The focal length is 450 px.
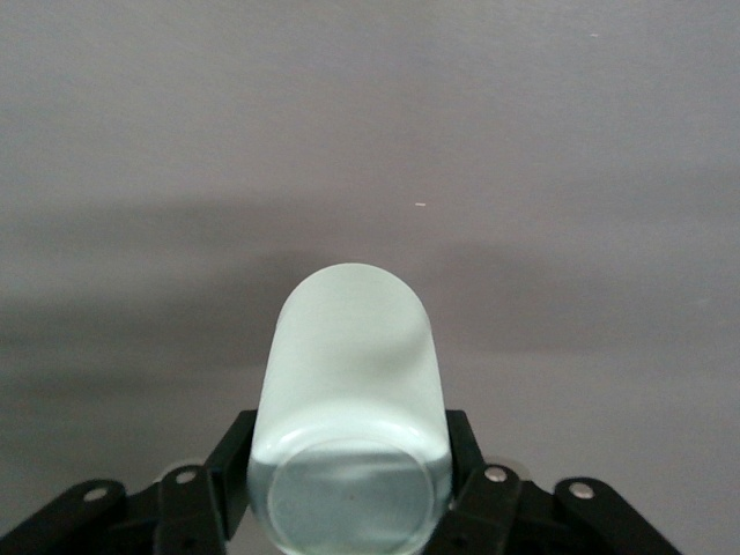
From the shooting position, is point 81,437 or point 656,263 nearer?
point 656,263

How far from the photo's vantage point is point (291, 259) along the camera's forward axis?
31.0 centimetres

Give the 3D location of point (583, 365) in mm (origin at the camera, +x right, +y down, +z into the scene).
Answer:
(161, 67, 342)

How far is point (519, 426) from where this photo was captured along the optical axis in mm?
365

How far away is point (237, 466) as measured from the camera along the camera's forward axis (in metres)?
0.132

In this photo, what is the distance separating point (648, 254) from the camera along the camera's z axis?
0.306m

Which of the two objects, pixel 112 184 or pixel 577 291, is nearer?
pixel 112 184

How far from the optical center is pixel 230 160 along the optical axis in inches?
11.20

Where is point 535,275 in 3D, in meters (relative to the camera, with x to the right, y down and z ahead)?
(0.114, -0.002, 0.313)

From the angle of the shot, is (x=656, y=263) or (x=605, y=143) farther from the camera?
(x=656, y=263)

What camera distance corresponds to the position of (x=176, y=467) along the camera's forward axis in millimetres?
116

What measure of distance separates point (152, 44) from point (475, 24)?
18.8cm

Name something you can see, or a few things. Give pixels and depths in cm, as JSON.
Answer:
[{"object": "green cup", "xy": [349, 394], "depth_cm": 11.4}]

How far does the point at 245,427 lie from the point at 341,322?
4.6cm

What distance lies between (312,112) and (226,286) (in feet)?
0.441

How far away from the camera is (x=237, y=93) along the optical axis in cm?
26.9

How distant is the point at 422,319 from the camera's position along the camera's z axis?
0.168m

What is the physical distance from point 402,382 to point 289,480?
39mm
